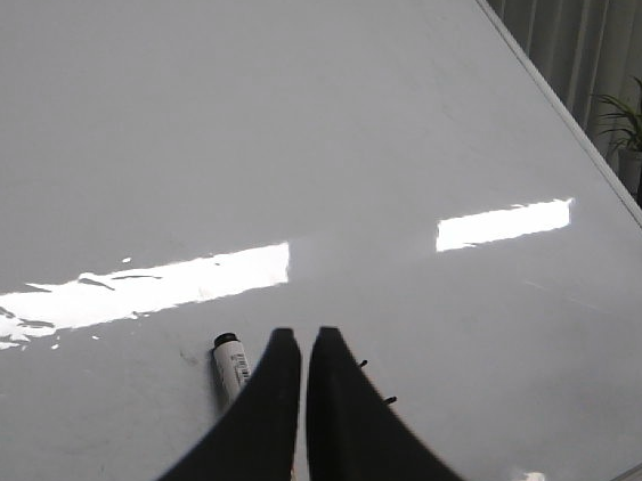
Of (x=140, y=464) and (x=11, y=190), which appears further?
(x=11, y=190)

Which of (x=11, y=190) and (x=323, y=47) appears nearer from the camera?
(x=11, y=190)

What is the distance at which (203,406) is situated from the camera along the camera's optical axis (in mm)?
312

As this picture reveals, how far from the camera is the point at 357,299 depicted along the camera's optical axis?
0.393 m

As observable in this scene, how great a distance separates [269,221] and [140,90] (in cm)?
13.5

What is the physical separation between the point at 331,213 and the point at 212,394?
16.4 centimetres

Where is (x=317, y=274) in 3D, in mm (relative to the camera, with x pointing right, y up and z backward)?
(-2, -23, -389)

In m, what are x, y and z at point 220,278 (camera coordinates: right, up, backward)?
(-0.063, -0.024, -0.355)

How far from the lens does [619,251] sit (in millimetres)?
563

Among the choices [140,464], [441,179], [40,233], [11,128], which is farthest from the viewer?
[441,179]

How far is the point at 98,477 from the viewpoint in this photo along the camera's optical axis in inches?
10.85

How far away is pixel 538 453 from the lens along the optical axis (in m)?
0.392

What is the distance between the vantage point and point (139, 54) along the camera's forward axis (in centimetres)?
42.0

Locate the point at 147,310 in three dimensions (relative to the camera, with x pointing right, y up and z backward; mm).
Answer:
(-100, -40, -325)

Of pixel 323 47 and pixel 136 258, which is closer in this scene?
pixel 136 258

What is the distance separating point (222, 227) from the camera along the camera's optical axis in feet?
1.231

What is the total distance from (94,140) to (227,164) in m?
0.091

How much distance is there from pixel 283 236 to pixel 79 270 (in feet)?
0.442

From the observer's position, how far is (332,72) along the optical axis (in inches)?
20.04

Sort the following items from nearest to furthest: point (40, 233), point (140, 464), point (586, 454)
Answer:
1. point (140, 464)
2. point (40, 233)
3. point (586, 454)

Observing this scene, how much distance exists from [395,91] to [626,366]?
310mm

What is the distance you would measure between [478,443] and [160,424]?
0.203 meters

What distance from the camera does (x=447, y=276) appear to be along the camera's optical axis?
0.442 metres
